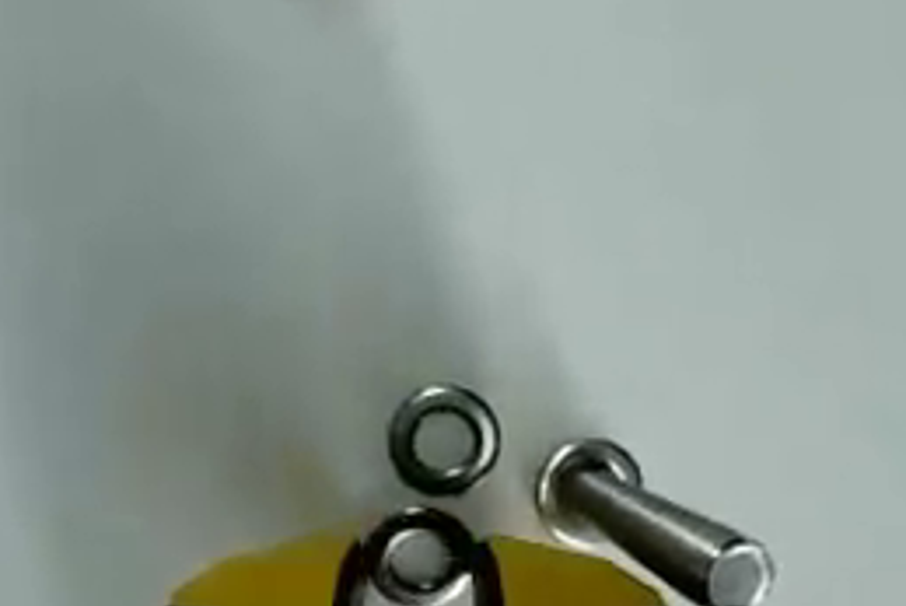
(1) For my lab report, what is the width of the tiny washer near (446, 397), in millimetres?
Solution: 19 millimetres
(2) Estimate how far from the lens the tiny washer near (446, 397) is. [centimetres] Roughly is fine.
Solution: 13 centimetres
